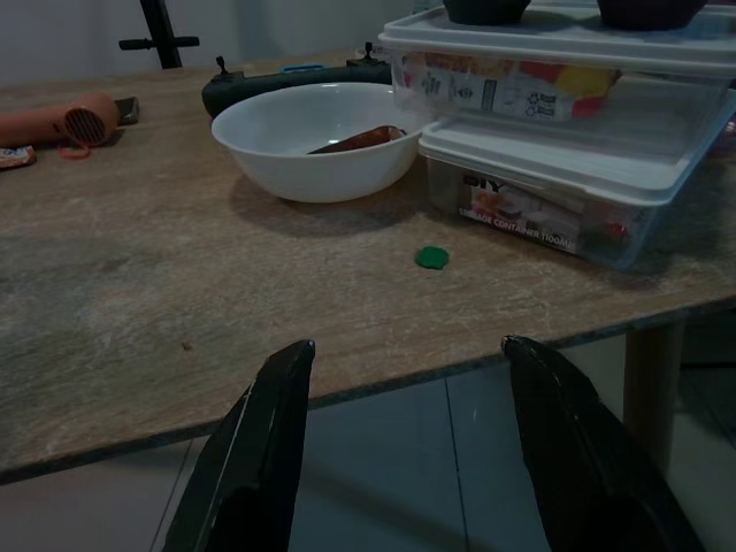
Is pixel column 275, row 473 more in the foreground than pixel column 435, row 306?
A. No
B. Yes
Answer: B. Yes
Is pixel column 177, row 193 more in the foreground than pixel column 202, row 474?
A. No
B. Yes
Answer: A. No
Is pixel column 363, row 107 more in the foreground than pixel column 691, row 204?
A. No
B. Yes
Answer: A. No
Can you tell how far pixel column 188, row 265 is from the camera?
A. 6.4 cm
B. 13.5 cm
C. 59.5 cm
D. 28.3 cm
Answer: D. 28.3 cm
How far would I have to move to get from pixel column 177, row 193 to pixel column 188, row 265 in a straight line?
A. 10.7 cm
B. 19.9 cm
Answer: A. 10.7 cm
